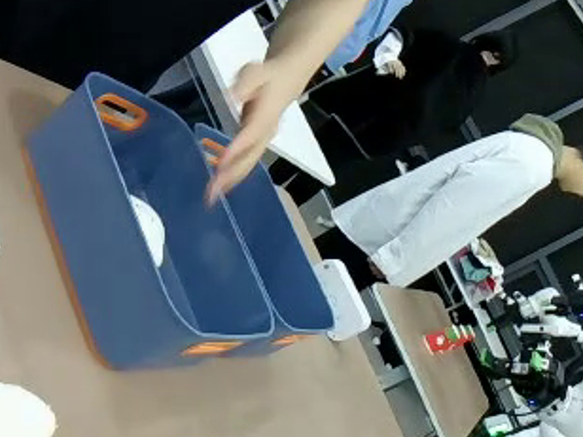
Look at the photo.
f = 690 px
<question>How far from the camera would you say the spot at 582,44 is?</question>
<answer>I'd say 406.2 cm.</answer>
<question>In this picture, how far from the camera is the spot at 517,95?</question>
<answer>The depth is 422.9 cm.</answer>
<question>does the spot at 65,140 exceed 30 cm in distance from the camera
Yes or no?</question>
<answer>Yes</answer>
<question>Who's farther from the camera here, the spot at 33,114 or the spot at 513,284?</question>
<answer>The spot at 513,284, I'd say.</answer>
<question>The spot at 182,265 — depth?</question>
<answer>Approximately 76.2 cm.</answer>
